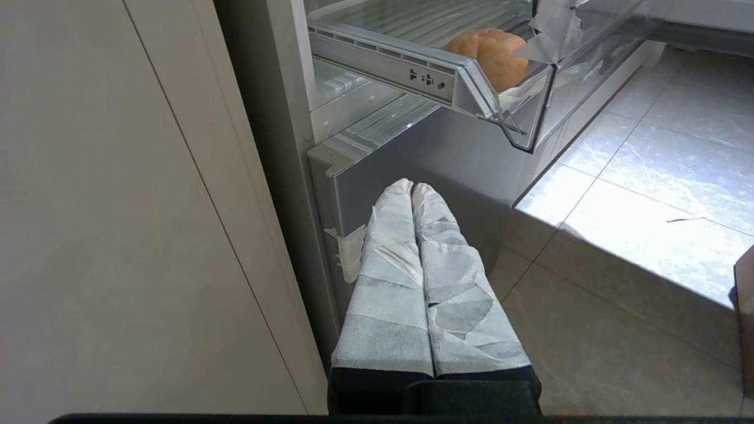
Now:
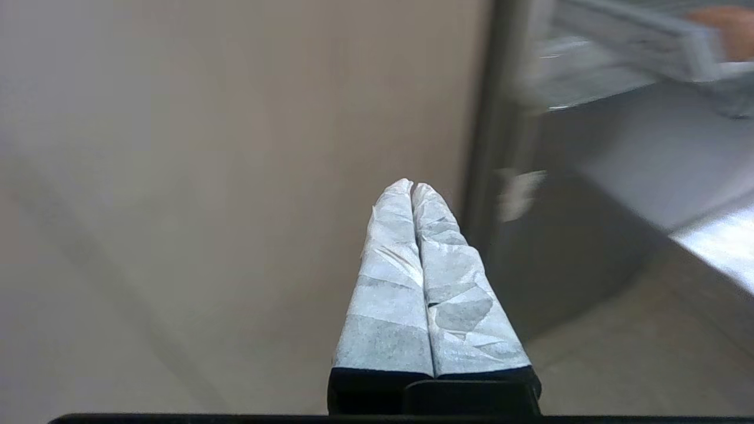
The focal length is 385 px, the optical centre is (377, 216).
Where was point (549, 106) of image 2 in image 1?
[346, 158]
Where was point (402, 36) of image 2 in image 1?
[114, 126]
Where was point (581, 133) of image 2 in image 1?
[394, 170]
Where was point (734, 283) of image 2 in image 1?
[571, 235]
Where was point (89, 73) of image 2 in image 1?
out of view
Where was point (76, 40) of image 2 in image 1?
out of view
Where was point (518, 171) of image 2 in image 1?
[341, 228]
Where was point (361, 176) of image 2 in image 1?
[142, 299]
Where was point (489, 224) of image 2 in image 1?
[336, 280]
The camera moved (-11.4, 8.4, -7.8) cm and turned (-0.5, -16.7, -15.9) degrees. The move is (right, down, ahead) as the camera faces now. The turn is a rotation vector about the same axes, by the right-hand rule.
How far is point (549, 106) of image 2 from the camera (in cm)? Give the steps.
In image 1: (346, 158)
Lens distortion: small
Corrected for the turn = (346, 158) rotated by (0.5, 16.7, 15.9) degrees = (476, 162)
Disparity in x = 476 - 549 = -73 px
Pixels from centre = 476 - 377 = 99 px
Depth = (focal length × move right - pixels from centre × move ahead) / disparity = (385 × (-11.4) - 99 × (-7.8)) / (-73) = (-4389 - (-772.2)) / (-73) = -3616.8 / (-73) = 49.5 cm
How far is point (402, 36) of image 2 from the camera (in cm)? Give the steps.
In image 1: (114, 126)
Lens distortion: small
Corrected for the turn = (114, 126) rotated by (0.5, 16.7, 15.9) degrees = (282, 88)
Disparity in x = 282 - 402 = -120 px
Pixels from centre = 282 - 377 = -95 px
Depth = (focal length × move right - pixels from centre × move ahead) / disparity = (385 × (-11.4) - (-95) × (-7.8)) / (-120) = (-4389 - 741) / (-120) = -5130 / (-120) = 42.8 cm
